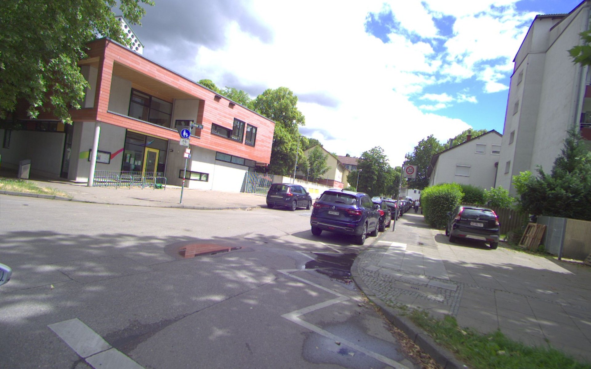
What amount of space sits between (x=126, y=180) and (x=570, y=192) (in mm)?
25491

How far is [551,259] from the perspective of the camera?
38.4ft

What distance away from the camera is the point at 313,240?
9813 mm

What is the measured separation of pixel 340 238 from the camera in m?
10.8

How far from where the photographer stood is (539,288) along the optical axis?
662 centimetres

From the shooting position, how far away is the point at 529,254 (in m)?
12.7

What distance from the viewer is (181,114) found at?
24.5m

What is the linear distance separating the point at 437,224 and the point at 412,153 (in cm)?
5673

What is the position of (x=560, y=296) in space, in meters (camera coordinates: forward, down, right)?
(6.07, 2.00, 5.27)

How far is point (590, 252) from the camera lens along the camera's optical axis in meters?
11.8

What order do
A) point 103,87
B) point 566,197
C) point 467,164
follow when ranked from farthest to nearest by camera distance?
point 467,164
point 103,87
point 566,197

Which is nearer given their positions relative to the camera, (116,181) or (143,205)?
(143,205)

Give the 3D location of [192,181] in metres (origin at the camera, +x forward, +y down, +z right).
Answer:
(23.98, -0.88, -8.24)

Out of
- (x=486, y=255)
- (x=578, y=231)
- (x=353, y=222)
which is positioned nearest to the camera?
(x=353, y=222)

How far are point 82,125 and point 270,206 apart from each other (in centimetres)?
1277

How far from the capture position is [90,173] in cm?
1685

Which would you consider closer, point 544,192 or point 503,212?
point 544,192

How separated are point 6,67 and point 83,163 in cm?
709

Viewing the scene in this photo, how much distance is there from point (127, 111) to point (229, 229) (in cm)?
1698

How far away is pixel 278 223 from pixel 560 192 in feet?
41.2

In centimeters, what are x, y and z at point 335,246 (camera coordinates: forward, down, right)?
(917, 157, 116)

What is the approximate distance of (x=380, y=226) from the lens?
12948 millimetres

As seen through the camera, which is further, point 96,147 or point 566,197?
point 96,147
